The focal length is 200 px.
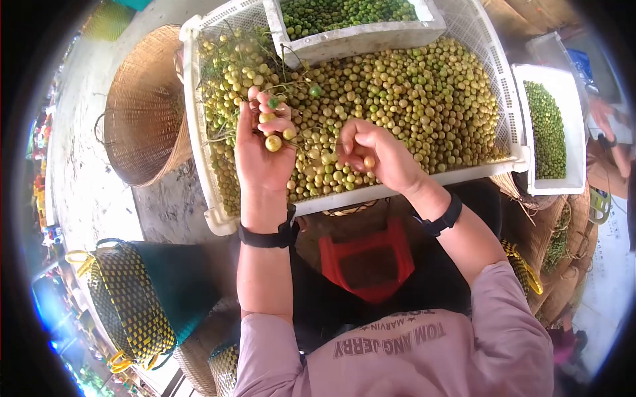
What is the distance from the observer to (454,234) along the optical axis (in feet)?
0.871

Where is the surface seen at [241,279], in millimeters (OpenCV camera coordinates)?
(-147, 115, 285)

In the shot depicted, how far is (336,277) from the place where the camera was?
26.67 inches

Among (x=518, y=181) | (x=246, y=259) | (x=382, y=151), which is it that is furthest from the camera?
(x=518, y=181)

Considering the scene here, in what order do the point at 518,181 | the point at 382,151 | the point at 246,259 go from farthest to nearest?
the point at 518,181
the point at 246,259
the point at 382,151

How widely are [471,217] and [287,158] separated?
0.890 feet

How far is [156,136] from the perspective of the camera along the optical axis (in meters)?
0.694

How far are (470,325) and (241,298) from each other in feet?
1.188

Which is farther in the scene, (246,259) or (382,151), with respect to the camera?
(246,259)

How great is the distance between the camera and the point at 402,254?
68.6cm

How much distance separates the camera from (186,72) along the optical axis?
1.028 ft

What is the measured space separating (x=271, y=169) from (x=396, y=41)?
343 millimetres

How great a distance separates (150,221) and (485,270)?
1741mm

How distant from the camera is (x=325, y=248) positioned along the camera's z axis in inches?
35.00

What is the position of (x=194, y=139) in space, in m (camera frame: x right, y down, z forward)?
(-0.317, -0.153, 0.363)

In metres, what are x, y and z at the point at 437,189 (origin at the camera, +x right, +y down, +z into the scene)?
(0.142, -0.024, 0.257)

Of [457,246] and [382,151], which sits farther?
[457,246]

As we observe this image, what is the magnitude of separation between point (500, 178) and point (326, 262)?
0.709m

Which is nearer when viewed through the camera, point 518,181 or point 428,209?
point 428,209

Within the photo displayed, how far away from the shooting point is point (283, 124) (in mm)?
225

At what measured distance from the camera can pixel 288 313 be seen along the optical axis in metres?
0.328

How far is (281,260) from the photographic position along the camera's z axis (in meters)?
0.286

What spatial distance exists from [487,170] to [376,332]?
401 mm
